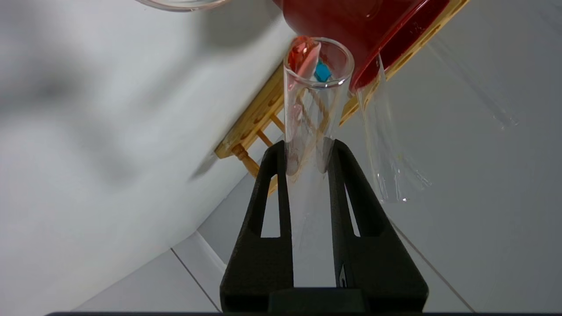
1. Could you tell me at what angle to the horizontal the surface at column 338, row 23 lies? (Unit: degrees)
About 86°
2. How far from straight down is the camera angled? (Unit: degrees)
About 82°
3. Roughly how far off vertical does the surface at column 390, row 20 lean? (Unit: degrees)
About 5°
